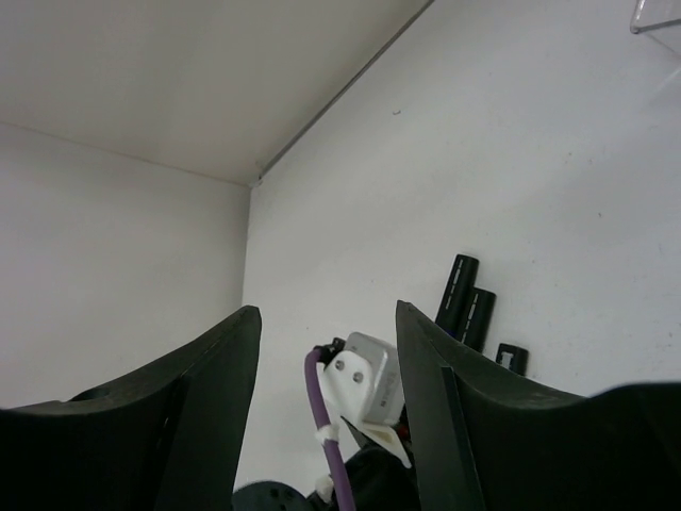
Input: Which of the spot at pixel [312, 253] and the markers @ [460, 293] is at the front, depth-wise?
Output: markers @ [460, 293]
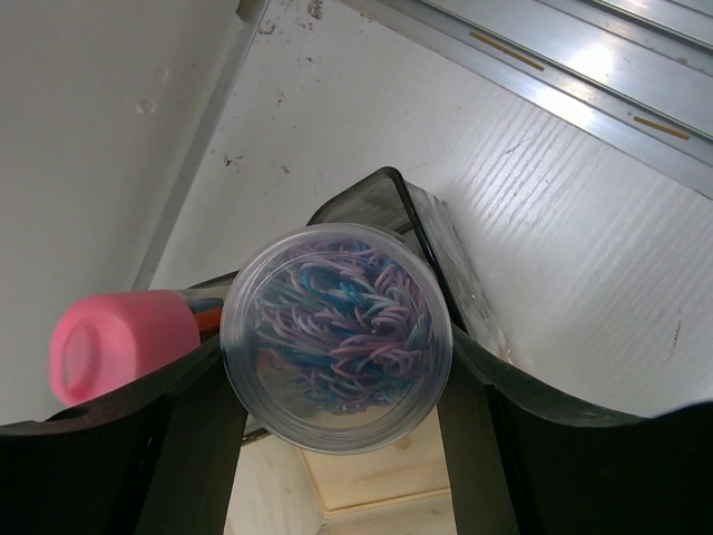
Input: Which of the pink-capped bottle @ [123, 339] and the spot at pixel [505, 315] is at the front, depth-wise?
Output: pink-capped bottle @ [123, 339]
